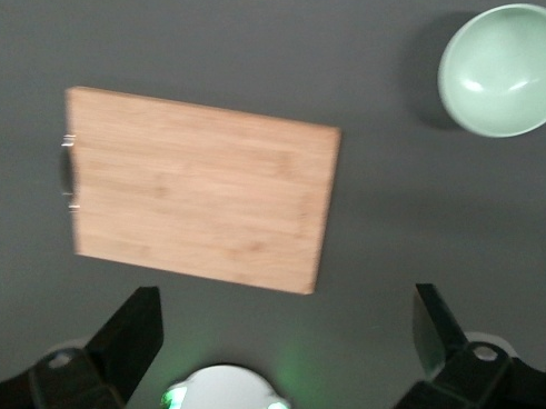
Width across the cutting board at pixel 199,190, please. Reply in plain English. Roughly 33.2 cm.
